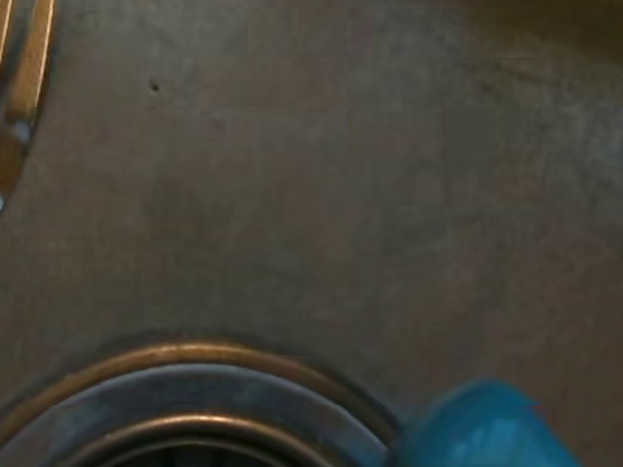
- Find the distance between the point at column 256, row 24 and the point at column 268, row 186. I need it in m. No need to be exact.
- 0.03 m
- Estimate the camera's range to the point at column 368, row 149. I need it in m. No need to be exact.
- 0.20 m
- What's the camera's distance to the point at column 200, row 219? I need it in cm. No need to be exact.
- 19 cm
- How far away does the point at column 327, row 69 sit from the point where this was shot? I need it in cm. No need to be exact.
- 20 cm
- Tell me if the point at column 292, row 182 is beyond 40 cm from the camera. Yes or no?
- no
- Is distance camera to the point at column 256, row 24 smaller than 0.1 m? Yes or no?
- no
